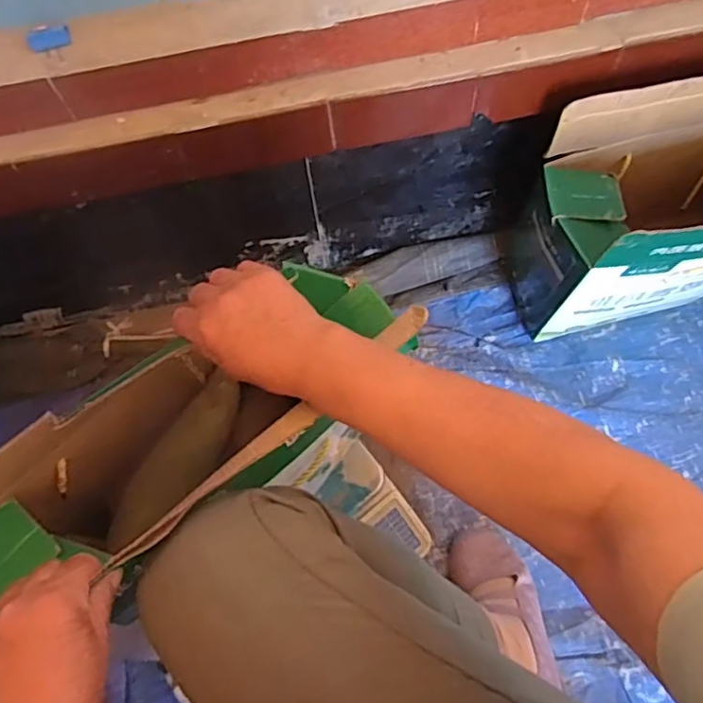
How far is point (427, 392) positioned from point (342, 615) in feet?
0.455

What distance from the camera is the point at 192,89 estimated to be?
1.849 ft

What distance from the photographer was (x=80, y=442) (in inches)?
21.81

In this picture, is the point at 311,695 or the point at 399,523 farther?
the point at 399,523

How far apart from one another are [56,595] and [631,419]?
718mm

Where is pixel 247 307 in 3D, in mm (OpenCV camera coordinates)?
(-71, -32, 439)

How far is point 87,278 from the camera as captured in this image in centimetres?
86.7

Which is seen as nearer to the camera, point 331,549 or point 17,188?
point 331,549

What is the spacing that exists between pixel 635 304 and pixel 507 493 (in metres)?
0.514

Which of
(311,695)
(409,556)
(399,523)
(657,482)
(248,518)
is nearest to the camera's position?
(657,482)

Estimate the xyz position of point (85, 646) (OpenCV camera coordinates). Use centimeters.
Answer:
(-14.6, 16.0, 37.0)

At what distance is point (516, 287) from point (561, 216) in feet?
0.818

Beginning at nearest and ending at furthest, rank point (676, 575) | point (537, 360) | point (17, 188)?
point (676, 575)
point (17, 188)
point (537, 360)

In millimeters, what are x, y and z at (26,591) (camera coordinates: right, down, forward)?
(-183, 133, 376)

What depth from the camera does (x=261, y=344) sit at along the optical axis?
0.436 m

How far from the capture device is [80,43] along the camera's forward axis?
0.536 m

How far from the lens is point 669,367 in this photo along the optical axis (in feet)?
2.854

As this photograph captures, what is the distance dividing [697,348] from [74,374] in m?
0.869

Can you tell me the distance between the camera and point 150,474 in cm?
60.3

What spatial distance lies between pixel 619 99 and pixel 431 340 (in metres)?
0.410

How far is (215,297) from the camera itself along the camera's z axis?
450 mm

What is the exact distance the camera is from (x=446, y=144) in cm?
72.7

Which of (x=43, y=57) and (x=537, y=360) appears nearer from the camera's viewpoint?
(x=43, y=57)
